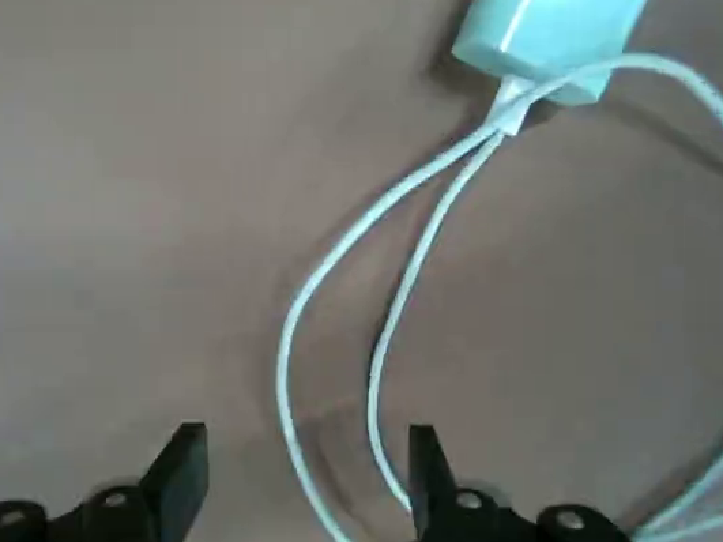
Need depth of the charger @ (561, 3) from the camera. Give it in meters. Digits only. 0.142
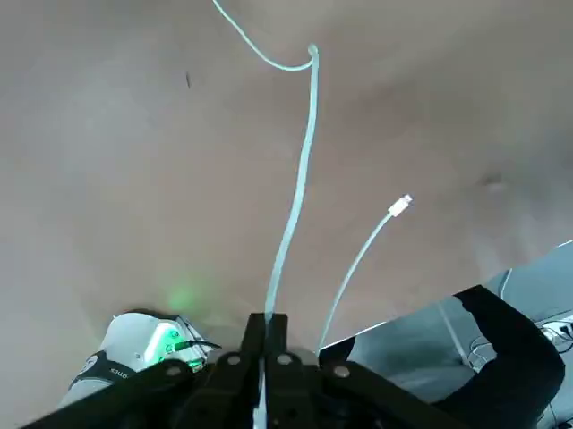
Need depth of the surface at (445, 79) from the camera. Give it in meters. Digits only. 0.452
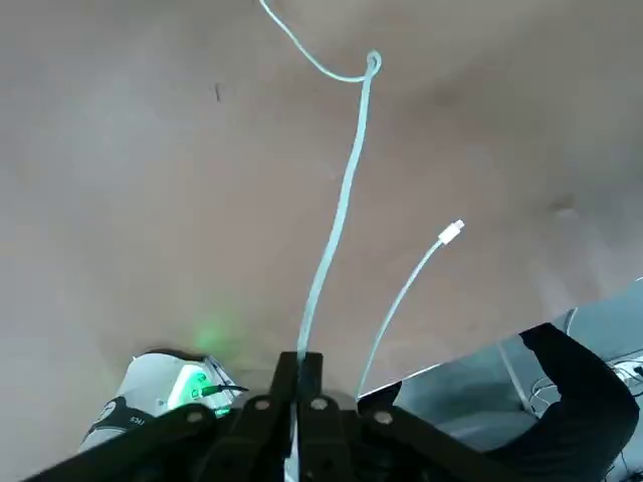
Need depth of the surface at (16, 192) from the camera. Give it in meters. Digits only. 0.562
